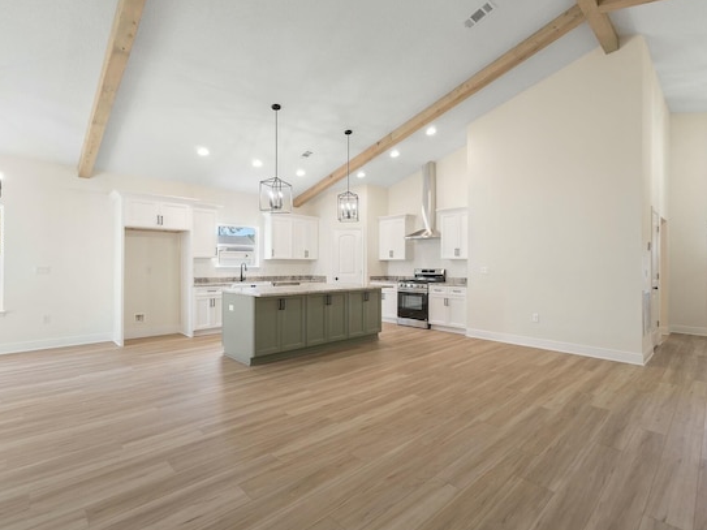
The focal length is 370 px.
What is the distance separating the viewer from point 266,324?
4.80 m

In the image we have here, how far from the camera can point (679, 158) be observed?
6272 mm

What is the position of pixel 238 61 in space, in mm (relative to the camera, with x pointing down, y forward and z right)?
(-2357, 4365, -1319)

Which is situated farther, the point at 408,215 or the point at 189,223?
the point at 408,215

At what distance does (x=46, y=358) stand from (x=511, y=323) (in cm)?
667

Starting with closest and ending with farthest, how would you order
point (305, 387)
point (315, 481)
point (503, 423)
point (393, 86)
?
point (315, 481)
point (503, 423)
point (305, 387)
point (393, 86)

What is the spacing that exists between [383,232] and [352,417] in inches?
229

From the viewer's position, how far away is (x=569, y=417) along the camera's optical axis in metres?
2.99

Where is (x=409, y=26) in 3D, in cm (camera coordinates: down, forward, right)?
(-270, 417, 64)

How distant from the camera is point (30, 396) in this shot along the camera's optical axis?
3.73 m

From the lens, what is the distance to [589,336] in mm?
4877

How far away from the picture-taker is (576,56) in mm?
4906

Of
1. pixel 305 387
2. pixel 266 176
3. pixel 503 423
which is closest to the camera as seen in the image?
pixel 503 423

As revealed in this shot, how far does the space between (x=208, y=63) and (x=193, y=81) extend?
406mm

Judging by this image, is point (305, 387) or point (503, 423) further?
point (305, 387)

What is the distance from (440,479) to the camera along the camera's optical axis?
2173 millimetres

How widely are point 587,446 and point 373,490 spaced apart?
1.60 metres

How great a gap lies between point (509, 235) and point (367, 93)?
10.0 feet

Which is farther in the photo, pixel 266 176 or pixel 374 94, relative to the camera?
pixel 266 176

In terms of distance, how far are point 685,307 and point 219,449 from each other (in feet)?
25.5

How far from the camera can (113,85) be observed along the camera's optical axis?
4.22 metres

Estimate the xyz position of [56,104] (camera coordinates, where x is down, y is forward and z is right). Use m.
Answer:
(-1.93, 4.65, -3.57)

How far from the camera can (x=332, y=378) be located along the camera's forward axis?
4160 mm
